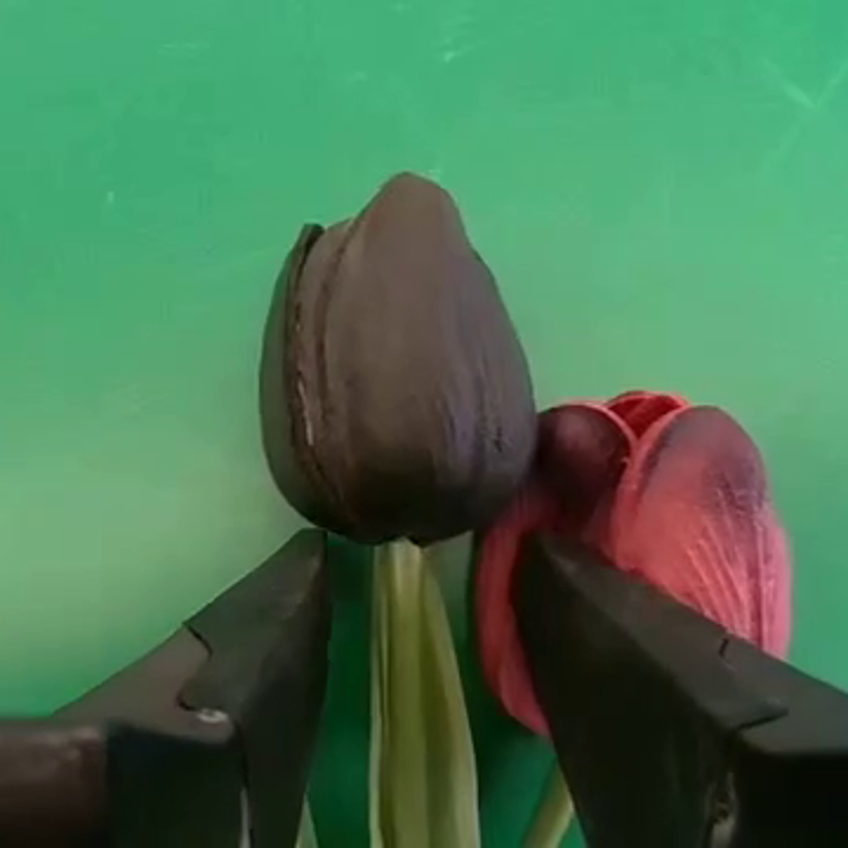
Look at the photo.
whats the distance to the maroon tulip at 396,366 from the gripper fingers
4cm
